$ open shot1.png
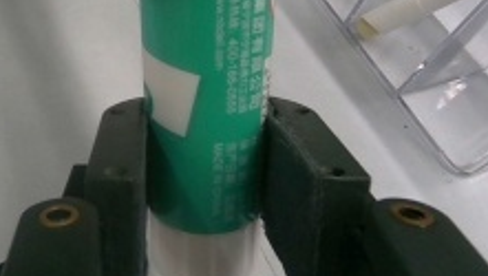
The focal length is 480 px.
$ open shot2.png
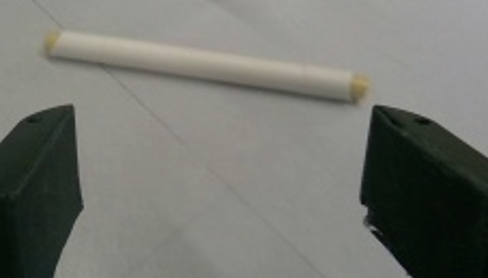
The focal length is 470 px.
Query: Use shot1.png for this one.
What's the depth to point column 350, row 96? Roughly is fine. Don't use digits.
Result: Twenty-two centimetres.
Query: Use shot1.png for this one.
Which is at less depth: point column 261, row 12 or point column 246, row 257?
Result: Point column 261, row 12.
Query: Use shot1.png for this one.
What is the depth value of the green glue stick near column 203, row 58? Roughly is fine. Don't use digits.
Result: Eight centimetres.
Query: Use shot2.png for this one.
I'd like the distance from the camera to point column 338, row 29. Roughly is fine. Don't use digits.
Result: Twenty-four centimetres.
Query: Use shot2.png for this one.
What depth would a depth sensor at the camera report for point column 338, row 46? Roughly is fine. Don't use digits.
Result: Twenty-four centimetres.
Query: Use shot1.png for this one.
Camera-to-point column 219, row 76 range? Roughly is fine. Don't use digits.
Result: Eight centimetres.
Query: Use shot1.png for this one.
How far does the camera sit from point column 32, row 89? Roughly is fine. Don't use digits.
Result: Seventeen centimetres.
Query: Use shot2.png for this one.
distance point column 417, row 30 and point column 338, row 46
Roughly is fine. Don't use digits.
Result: Five centimetres.
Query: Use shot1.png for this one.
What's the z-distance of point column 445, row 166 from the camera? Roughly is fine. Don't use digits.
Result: Twenty-one centimetres.
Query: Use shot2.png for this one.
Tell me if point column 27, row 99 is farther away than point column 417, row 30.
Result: Nope.
